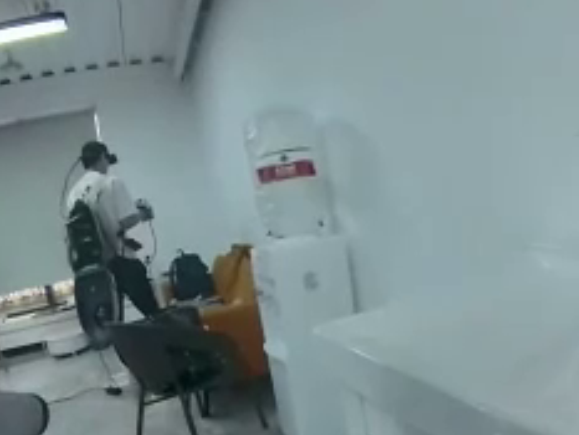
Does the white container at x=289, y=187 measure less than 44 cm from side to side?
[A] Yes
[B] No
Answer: [A] Yes
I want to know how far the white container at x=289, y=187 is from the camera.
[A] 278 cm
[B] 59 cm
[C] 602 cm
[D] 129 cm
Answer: [D] 129 cm
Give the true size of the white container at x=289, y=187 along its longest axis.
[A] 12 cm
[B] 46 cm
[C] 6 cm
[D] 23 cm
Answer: [B] 46 cm
